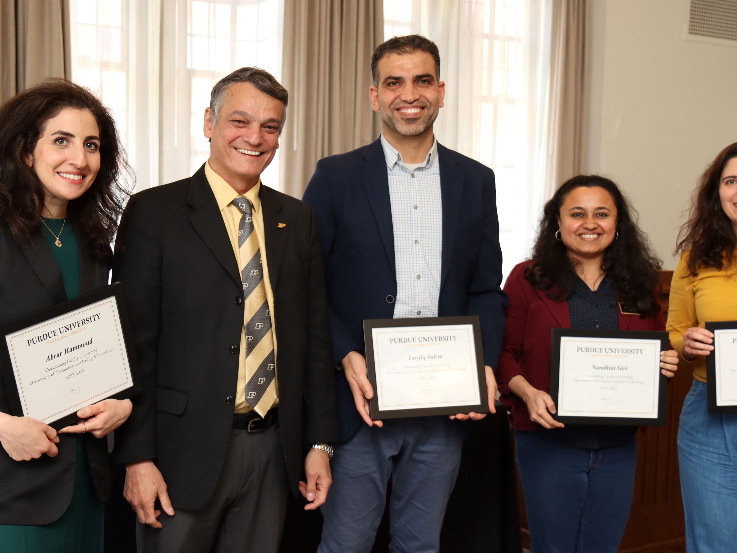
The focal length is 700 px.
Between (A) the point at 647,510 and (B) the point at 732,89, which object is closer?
(A) the point at 647,510

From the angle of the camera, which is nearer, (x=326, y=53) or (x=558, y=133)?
(x=326, y=53)

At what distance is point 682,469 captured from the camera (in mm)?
2147

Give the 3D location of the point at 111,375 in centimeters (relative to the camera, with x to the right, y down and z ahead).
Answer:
(-52, 20, 140)

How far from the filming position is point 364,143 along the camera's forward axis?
4.69m

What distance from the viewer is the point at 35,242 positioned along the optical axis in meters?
1.37

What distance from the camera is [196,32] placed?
14.5ft

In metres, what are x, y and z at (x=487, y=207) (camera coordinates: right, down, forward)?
(0.35, -0.20, 2.07)

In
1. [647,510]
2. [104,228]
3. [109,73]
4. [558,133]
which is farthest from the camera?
[558,133]

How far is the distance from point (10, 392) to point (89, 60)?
3.37 m

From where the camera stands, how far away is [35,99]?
1396 mm

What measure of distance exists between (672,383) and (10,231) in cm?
281

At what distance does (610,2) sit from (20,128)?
5027 millimetres

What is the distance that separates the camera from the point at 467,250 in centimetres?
199

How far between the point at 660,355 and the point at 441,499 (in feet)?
2.40

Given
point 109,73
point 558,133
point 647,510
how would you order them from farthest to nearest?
1. point 558,133
2. point 109,73
3. point 647,510

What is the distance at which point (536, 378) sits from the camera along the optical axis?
2084 mm

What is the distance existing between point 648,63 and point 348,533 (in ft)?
16.0

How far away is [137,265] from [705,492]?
170cm

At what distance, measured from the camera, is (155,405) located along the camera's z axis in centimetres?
155

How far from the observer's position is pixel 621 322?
2.09 m

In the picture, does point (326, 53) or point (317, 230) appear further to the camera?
point (326, 53)

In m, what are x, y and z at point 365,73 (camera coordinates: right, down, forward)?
(-0.02, -1.37, 4.70)
